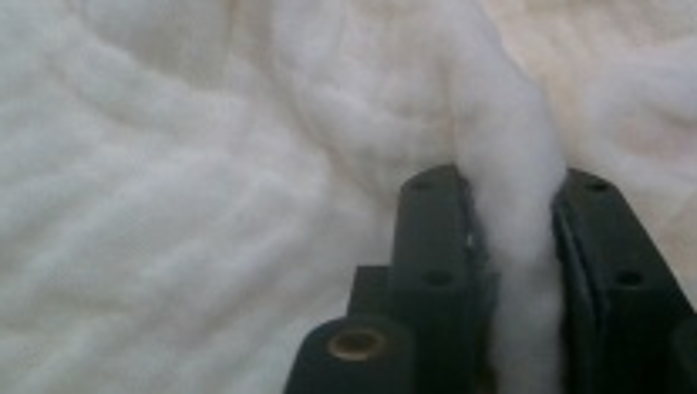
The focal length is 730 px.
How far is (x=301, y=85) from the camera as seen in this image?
0.343 ft

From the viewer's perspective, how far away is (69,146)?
0.096 metres

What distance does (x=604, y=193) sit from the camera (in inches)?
3.51

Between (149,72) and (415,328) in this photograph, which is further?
(149,72)

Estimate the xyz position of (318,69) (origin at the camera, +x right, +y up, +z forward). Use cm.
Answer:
(-0.4, 1.9, 10.7)

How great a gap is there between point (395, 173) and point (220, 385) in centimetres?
3.5

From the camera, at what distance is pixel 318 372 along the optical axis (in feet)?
0.210

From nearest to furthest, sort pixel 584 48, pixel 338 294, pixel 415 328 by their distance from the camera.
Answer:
1. pixel 415 328
2. pixel 338 294
3. pixel 584 48

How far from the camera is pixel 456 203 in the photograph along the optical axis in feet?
0.290

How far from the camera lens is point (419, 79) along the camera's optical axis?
0.107m

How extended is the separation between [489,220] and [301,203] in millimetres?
24

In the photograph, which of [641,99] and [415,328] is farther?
[641,99]

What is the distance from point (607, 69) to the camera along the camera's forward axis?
0.117m

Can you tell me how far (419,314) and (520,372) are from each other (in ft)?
0.061

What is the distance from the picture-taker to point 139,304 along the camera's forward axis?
0.094m

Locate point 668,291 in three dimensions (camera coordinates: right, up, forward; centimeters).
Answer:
(3.2, -0.9, 7.0)

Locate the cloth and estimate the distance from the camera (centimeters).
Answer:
(58, 82), 10.0 centimeters

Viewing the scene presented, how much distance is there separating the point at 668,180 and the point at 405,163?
4.1cm
